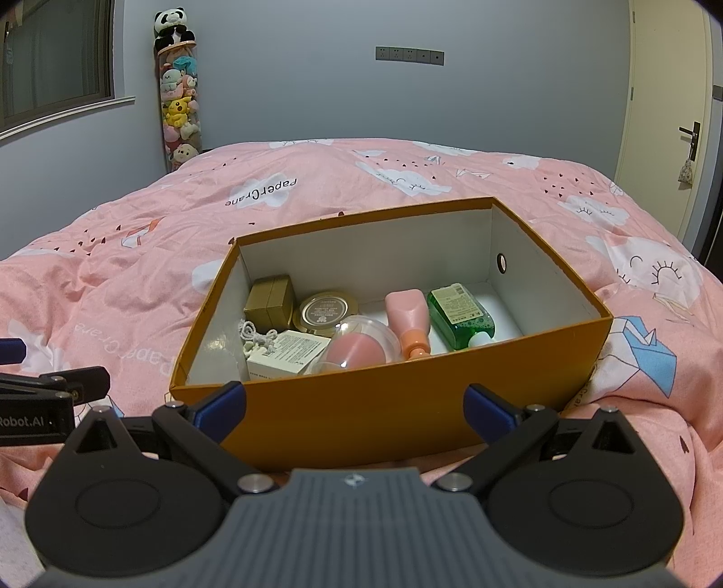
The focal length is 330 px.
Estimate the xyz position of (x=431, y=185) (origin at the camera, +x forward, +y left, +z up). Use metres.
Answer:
(0.835, -0.195, 0.310)

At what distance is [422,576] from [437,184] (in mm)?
902

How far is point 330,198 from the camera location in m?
0.65

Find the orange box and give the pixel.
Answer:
(362,407)

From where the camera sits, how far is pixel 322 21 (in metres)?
1.58

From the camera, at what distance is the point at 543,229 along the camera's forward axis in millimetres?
408

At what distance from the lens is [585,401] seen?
0.21 meters

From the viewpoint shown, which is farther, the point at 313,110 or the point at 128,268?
the point at 313,110

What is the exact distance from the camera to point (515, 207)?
2.429 feet

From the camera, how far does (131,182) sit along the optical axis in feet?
5.40

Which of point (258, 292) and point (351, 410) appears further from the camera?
point (258, 292)

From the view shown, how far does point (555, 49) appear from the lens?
1.51 metres

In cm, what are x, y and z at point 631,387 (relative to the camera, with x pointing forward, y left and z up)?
(18.6, -20.7, -6.3)

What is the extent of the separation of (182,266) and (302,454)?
12.91 inches

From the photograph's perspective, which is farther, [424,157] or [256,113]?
[256,113]

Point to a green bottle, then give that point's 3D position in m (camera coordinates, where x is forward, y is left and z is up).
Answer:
[459,312], at (0.338, -0.105, -0.009)

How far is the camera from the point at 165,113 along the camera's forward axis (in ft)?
5.66

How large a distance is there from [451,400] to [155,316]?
14.56 inches

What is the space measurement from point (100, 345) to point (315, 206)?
45.4cm
